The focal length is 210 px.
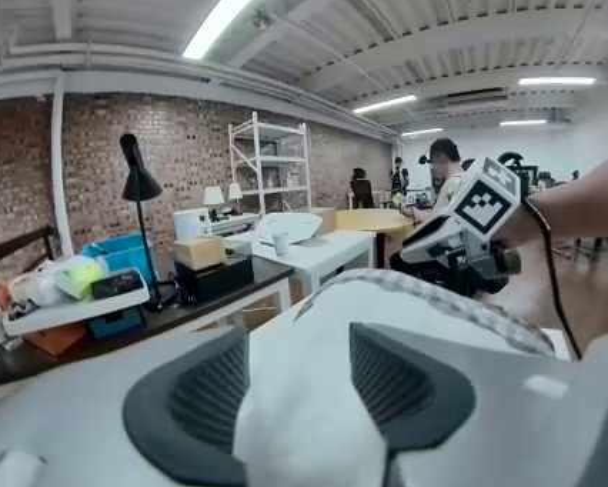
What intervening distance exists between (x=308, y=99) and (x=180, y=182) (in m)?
2.61

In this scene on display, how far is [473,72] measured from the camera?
8.689ft

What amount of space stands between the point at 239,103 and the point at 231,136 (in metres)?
0.61

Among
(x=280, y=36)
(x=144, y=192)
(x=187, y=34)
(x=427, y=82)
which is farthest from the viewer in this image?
(x=427, y=82)

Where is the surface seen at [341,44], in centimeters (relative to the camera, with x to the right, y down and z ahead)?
(55.8, -271.6, 226.6)

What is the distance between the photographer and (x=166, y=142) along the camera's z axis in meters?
2.17

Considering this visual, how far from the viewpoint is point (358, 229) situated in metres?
1.38

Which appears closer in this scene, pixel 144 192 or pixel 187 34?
pixel 144 192

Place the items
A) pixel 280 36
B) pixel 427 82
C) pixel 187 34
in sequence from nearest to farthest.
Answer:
pixel 187 34, pixel 280 36, pixel 427 82

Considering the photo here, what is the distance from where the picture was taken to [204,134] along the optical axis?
2.50 metres

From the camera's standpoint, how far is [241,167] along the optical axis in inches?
116.39

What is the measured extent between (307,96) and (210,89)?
163.7 centimetres

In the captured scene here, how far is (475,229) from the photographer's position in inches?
8.92

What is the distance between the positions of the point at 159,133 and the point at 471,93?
6.03 m

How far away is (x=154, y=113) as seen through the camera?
6.517 ft

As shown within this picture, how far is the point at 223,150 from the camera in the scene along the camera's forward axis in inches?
107.84

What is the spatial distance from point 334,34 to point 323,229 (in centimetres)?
267.5

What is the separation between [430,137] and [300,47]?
4494 millimetres

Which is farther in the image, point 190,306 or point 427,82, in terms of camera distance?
point 427,82

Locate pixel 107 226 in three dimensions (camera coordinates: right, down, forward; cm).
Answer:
(-212.6, -14.0, 184.4)

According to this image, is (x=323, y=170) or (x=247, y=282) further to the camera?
(x=323, y=170)

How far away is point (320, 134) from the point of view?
419.6 cm

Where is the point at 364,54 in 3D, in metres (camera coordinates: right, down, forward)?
(0.917, -2.700, 2.415)
